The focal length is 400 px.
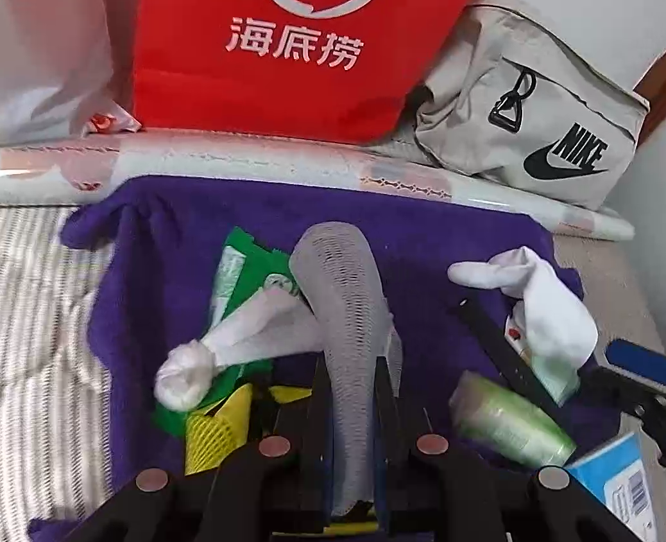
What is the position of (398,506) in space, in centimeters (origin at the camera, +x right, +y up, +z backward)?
(1.2, -4.3, -6.3)

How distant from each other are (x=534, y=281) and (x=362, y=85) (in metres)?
0.196

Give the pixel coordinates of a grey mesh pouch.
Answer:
[346,297]

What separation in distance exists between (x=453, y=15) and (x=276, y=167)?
0.583 feet

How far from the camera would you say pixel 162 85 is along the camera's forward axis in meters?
0.246

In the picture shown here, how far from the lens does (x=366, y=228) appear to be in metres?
0.273

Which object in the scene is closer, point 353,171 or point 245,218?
point 245,218

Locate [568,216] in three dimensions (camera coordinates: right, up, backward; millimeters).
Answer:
(262, 60, -381)

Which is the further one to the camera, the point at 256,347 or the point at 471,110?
the point at 471,110

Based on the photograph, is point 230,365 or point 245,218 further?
point 245,218

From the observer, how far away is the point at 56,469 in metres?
0.141

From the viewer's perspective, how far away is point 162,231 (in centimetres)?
21.1

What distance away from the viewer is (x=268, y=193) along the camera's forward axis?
9.36 inches

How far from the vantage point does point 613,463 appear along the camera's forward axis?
18.5 centimetres

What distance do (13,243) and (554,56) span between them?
462mm

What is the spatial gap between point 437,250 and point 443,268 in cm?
1.5

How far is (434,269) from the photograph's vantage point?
29.3 cm

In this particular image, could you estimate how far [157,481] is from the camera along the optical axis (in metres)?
0.062
